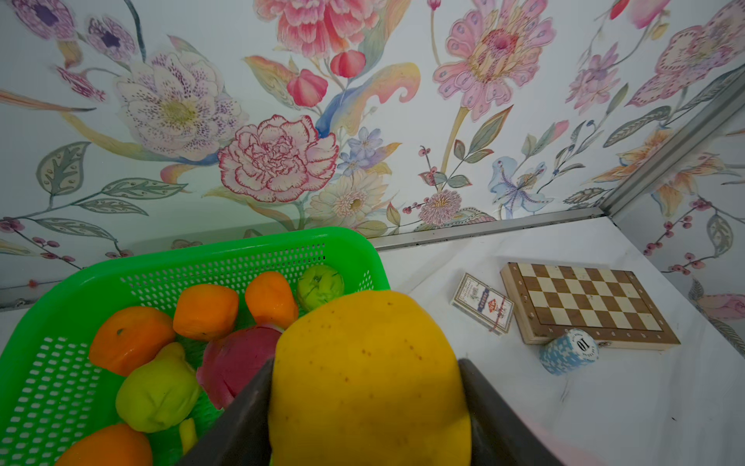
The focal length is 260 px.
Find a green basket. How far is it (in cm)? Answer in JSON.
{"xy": [58, 395], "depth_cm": 26.1}
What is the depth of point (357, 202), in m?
0.447
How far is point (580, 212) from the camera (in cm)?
62.9
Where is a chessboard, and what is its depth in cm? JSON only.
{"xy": [598, 301], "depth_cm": 42.9}
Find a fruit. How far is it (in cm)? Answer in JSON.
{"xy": [368, 402], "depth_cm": 7.4}
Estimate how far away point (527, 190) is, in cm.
55.9
